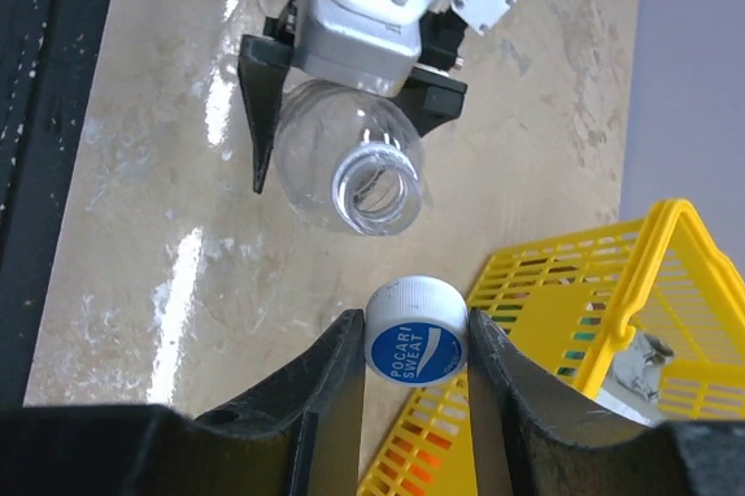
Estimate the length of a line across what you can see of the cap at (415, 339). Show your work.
Real span ~ 3.1 cm
Opposite edges: (415, 275), (415, 386)
Apparent span = 386 - 275 = 111 px
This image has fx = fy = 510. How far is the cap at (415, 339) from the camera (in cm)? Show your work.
Depth = focal length * real span / apparent span = 510 * 3.1 / 111 = 14.2 cm
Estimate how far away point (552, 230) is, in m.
0.706
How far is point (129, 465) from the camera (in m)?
0.034
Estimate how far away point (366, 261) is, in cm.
53.4
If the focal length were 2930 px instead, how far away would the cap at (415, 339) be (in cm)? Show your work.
Depth = focal length * real span / apparent span = 2930 * 3.1 / 111 = 81.8 cm
